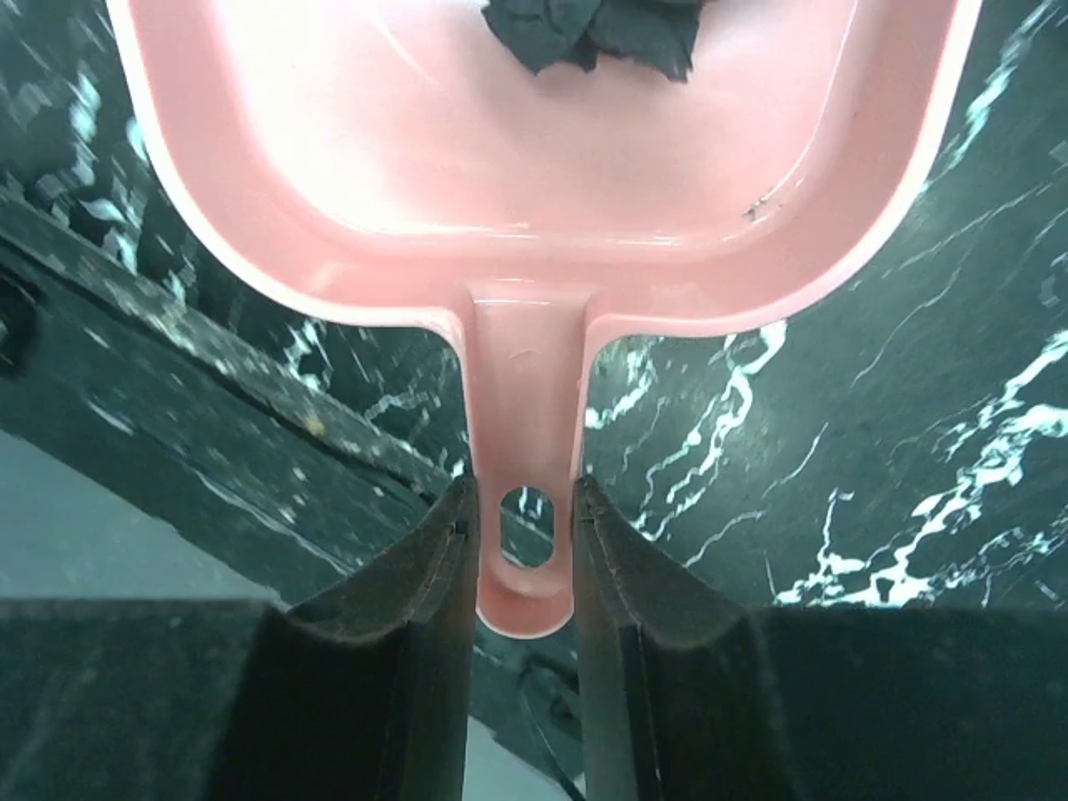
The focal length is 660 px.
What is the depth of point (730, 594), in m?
0.381
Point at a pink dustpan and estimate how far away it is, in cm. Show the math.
Position in the image: (501, 184)
Edges: (544, 69), (544, 634)
Span in pixels = 634 - 69 = 565 px
Actual span ≈ 12.5 cm
Distance from the camera = focal length · actual span / span in pixels = 660 · 12.5 / 565 = 14.6 cm
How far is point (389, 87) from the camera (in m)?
0.136
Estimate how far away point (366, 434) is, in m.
0.393
